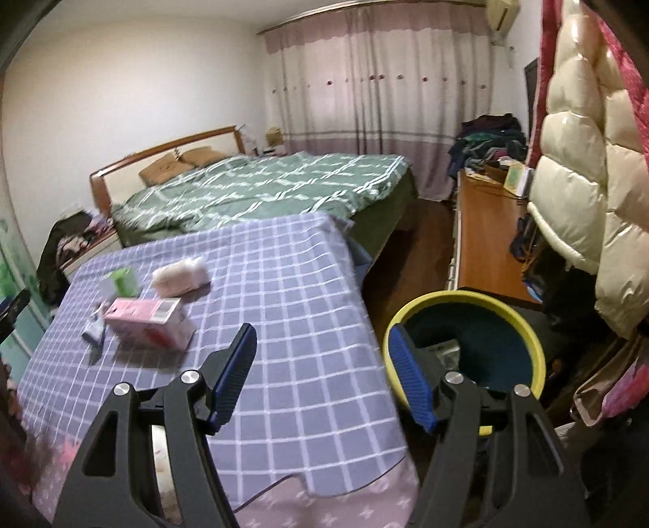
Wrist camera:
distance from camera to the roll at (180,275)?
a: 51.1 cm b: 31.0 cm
b
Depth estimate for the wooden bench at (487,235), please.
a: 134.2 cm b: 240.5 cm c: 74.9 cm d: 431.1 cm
c
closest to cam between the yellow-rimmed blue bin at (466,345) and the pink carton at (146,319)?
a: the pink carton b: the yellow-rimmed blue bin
a
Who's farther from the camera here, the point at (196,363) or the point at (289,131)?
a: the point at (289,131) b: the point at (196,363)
a
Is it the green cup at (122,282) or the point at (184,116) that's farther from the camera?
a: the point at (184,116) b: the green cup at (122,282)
a
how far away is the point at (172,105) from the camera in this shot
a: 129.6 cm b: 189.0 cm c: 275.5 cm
b
